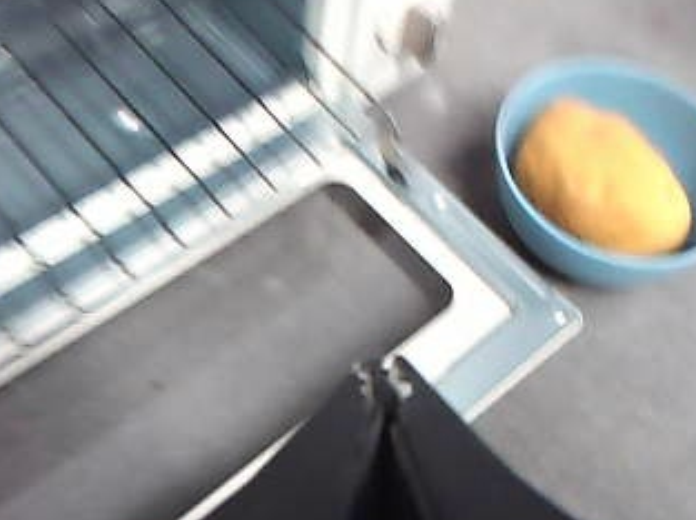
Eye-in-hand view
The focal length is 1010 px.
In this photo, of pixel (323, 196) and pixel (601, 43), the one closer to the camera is pixel (323, 196).
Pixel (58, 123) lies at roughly 49 cm from the camera.
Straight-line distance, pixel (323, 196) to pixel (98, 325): 13 cm.
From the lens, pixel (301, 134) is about 49 cm away.
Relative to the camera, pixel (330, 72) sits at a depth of 47 cm.
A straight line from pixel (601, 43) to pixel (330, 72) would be 21 cm long.
